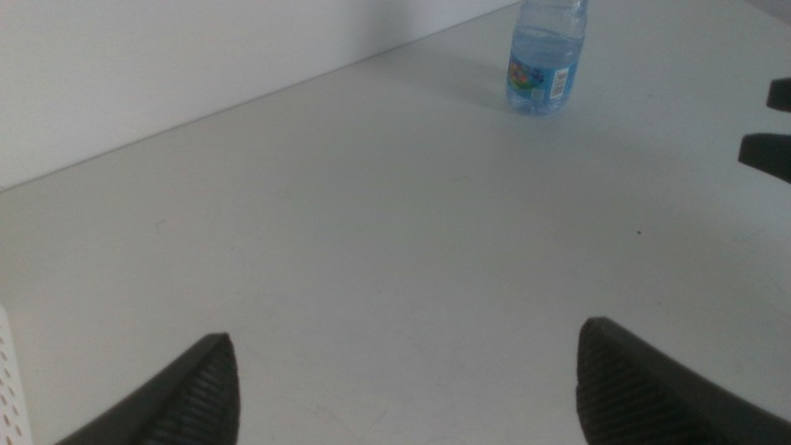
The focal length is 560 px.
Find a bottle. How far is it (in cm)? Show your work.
Pixel: (545, 56)
Opposite edges: (511, 50), (577, 60)
Size in pixels = sqrt((577 - 511)^2 + (60 - 50)^2) = 67 px
True size: about 6.3 cm
Depth = focal length * true size / size in pixels = 560 * 6.3 / 67 = 52.7 cm
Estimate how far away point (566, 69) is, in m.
0.54
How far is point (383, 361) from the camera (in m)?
0.41
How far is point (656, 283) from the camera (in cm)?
44.6
